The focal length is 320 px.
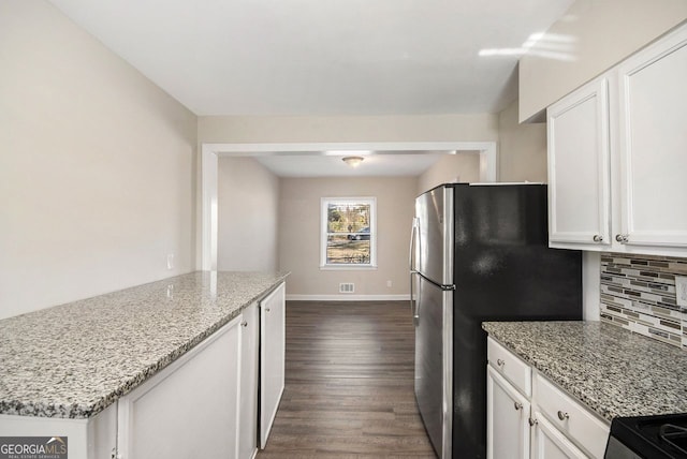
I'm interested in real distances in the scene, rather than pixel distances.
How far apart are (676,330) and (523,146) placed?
1434mm

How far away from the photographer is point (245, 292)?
5.95ft

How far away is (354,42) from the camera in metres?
1.71

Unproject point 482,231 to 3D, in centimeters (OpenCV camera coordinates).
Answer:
(75, 1, 172)

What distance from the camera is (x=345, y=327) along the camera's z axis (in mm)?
4453

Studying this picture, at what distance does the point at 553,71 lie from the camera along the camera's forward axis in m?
1.58

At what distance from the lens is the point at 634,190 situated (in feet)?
3.69

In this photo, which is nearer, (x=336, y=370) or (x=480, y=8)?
(x=480, y=8)

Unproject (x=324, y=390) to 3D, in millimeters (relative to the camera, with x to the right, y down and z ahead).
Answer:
(-157, 1349, 2658)

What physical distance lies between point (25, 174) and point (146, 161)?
2.72ft

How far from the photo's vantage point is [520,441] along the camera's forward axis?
1.27 meters

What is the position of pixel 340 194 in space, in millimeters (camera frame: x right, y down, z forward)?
(-53, -695, 6344)

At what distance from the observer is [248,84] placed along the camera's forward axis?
220cm

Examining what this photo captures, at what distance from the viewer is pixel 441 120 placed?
2.70 m

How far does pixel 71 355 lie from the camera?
88 centimetres

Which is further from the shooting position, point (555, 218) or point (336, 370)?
point (336, 370)

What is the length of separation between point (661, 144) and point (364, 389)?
2470 mm

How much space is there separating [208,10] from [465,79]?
5.15 feet

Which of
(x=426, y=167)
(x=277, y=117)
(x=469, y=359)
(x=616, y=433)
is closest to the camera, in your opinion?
(x=616, y=433)

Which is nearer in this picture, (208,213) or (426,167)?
(208,213)

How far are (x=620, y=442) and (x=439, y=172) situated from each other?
420cm

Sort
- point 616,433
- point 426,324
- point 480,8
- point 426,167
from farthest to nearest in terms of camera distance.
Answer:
point 426,167 > point 426,324 > point 480,8 > point 616,433

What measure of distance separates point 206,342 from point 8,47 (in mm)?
1393
